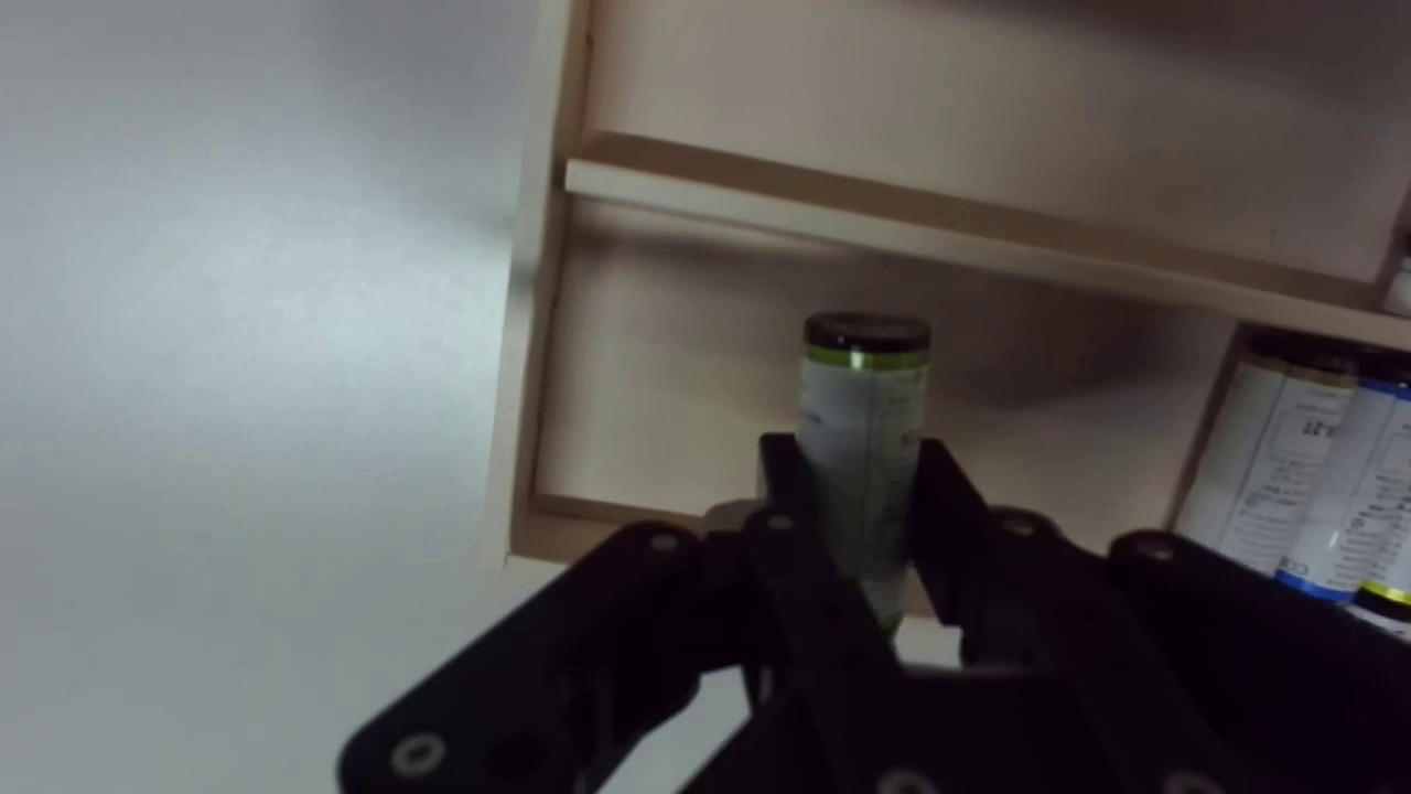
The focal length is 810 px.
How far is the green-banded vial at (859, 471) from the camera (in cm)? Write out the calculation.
Actual size ≈ 2.0 cm
Edge pixels: (812, 467), (914, 476)
Apparent size = √((914 − 812)² + (476 − 467)²) = 102 px
Distance = focal length × actual size ÷ apparent size = 810 × 2.0 ÷ 102 = 15.9 cm
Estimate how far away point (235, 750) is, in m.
0.238
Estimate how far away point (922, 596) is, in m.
0.181
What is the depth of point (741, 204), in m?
0.180
